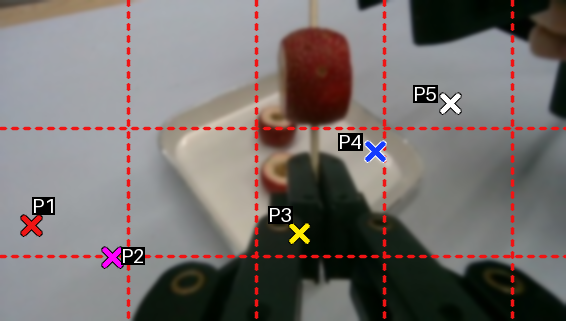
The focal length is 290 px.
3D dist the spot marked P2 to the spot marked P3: 5.8 inches
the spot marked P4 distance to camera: 9.2 inches
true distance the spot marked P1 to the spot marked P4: 9.3 inches
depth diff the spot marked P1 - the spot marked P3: 4.2 inches
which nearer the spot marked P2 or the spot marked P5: The spot marked P2
